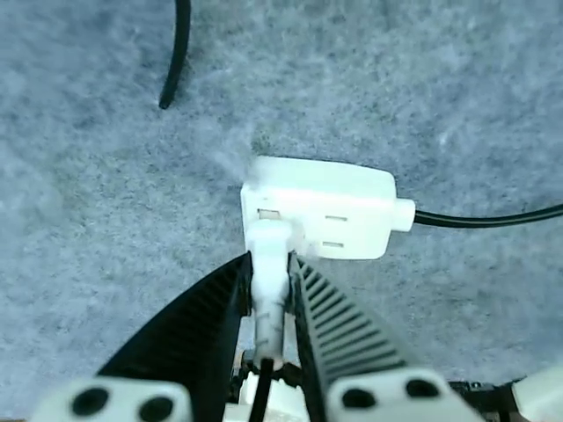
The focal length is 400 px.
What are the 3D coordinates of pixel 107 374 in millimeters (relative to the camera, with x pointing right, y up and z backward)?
(-34, -32, -79)

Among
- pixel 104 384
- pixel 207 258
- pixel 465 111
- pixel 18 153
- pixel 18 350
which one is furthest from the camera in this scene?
pixel 18 350

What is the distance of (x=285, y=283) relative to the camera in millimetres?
125

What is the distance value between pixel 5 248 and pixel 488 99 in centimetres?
21.9

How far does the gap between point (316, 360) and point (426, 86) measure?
0.09 meters

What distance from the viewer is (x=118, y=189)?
16.6cm

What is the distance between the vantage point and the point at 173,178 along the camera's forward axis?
0.16 m

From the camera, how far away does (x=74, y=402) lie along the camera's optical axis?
7.1 centimetres

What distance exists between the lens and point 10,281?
215mm

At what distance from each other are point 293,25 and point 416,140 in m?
0.06

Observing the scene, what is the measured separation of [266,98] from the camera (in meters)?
0.14

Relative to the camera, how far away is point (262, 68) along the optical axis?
128 millimetres

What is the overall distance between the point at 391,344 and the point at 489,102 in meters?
0.09

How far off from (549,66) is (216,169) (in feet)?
0.38

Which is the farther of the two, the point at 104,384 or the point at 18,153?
the point at 18,153

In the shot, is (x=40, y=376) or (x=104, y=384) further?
(x=40, y=376)

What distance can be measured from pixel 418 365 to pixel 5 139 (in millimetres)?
162

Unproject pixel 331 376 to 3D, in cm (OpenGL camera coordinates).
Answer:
(1.0, -3.3, -8.1)

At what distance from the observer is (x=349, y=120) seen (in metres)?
0.14

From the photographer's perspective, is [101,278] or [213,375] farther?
[101,278]

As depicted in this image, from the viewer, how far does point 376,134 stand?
0.14 metres

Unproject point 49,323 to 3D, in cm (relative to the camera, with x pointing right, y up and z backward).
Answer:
(-14.2, -6.9, -24.5)

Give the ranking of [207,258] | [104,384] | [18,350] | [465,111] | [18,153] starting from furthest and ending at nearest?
1. [18,350]
2. [207,258]
3. [18,153]
4. [465,111]
5. [104,384]
